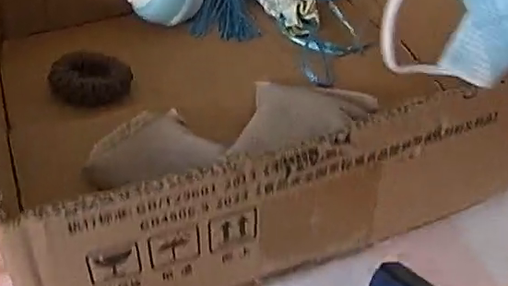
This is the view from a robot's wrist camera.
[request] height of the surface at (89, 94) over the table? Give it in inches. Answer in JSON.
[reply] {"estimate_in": 0.9}
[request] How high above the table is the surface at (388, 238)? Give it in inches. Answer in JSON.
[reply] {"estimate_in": 0.0}
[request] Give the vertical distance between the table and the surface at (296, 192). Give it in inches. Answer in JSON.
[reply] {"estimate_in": 2.2}
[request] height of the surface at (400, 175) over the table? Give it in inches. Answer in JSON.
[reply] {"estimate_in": 1.8}
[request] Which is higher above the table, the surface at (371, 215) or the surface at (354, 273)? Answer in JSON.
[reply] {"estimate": "surface at (371, 215)"}
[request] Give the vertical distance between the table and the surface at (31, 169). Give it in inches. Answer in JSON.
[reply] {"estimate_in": 0.6}
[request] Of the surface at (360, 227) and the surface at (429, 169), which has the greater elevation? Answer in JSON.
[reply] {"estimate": "surface at (429, 169)"}
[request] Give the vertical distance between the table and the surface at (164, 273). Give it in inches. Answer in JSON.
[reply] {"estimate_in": 1.2}
